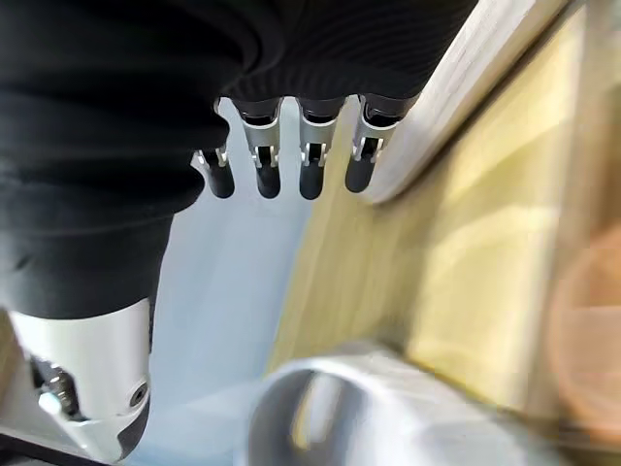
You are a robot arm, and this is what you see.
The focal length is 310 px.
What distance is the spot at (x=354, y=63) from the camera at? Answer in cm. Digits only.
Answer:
6.9
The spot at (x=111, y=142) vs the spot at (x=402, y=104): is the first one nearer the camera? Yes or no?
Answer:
Yes
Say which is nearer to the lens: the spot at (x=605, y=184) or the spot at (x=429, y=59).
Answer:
spot at (x=429, y=59)
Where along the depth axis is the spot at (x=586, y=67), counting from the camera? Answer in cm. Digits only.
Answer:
10.9
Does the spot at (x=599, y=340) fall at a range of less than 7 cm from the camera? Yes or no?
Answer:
No
